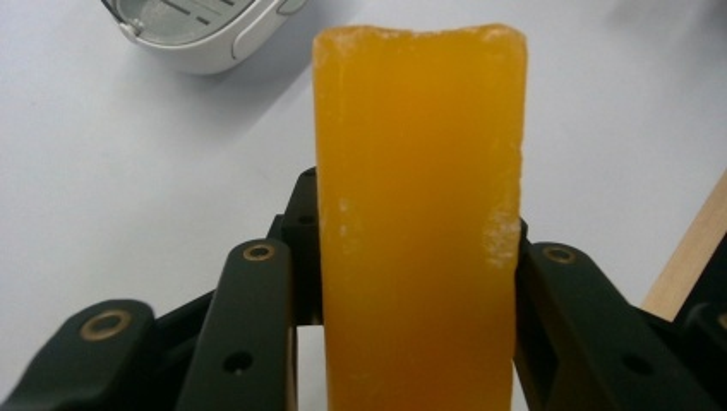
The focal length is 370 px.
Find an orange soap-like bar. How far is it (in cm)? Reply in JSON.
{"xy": [420, 91], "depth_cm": 6.5}
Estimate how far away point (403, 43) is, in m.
0.063
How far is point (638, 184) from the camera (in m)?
0.232
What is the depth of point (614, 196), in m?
0.230
